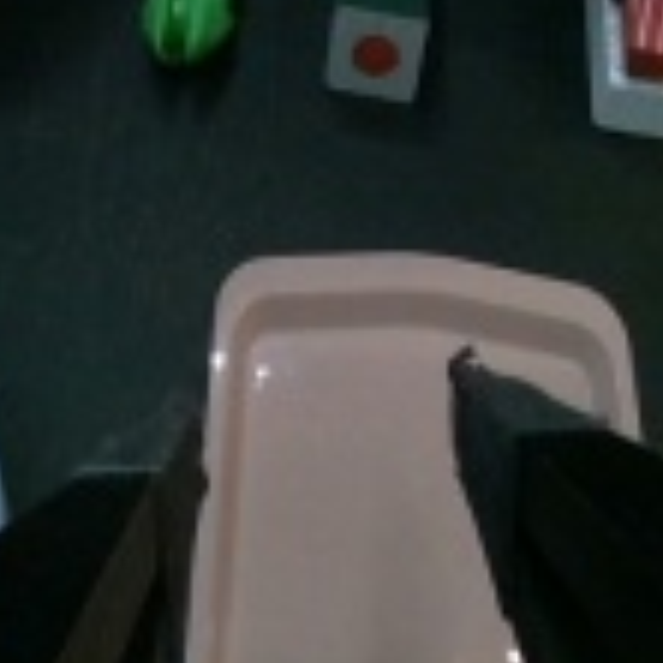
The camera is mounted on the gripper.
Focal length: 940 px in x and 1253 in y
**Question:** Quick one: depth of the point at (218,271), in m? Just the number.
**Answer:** 0.360

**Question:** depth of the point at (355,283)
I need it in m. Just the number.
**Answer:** 0.349

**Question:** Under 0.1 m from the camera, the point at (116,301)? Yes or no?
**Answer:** no

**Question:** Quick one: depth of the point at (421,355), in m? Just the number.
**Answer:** 0.353

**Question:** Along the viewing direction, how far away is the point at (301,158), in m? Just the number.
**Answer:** 0.381

